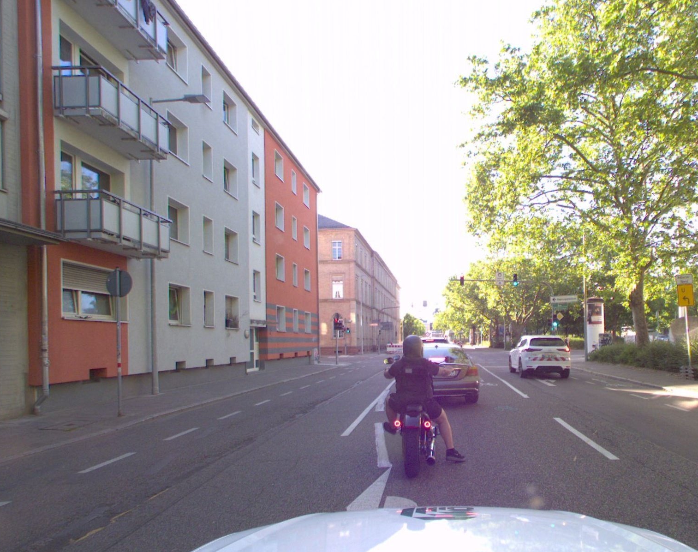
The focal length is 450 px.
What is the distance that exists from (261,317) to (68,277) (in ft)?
36.3

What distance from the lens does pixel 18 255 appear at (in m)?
10.9

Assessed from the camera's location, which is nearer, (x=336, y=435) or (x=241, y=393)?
(x=336, y=435)

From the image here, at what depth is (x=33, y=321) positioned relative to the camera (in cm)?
1088

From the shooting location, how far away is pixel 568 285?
45.3 meters

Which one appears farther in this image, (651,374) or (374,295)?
(374,295)

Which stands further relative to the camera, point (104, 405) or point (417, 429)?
point (104, 405)

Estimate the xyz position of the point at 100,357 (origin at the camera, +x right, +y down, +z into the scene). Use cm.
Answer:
(-608, 214, 1248)

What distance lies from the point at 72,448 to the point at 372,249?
54.0 m

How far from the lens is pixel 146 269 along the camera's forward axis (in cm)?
1458

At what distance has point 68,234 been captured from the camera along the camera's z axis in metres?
11.6

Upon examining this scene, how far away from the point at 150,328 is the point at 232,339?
5.30 meters

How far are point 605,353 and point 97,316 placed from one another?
2181cm

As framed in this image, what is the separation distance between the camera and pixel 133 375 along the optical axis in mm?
13885

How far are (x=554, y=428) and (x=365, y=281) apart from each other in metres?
50.2

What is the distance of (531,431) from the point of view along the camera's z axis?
6570mm

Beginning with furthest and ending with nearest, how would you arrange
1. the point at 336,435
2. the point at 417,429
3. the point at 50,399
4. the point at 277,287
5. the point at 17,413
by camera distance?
the point at 277,287 > the point at 50,399 > the point at 17,413 > the point at 336,435 > the point at 417,429

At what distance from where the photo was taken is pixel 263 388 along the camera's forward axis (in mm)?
16262

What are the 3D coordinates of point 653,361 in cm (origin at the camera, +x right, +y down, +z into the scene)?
(1231, 331, 1592)

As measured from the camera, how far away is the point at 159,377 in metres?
15.0

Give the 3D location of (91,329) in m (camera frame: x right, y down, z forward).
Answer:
(-6.12, 1.39, 12.26)

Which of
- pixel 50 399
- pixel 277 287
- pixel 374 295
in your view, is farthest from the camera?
pixel 374 295

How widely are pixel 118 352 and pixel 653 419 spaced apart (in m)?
13.0
